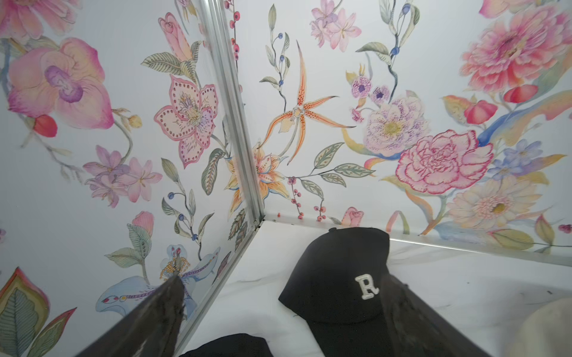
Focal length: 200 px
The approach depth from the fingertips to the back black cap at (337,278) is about 15.3 centimetres.
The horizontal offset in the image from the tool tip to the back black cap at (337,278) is 8.6 centimetres right.
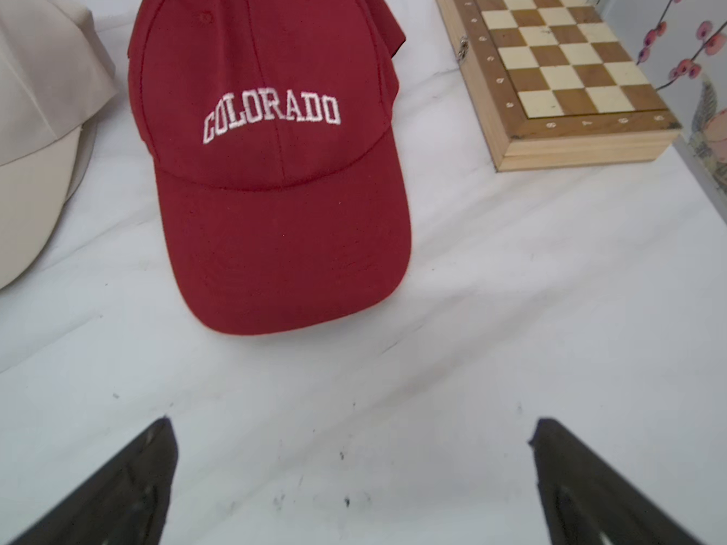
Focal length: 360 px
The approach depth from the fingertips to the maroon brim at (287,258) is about 11.4 centimetres.
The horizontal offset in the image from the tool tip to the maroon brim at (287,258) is 3.8 centimetres left.
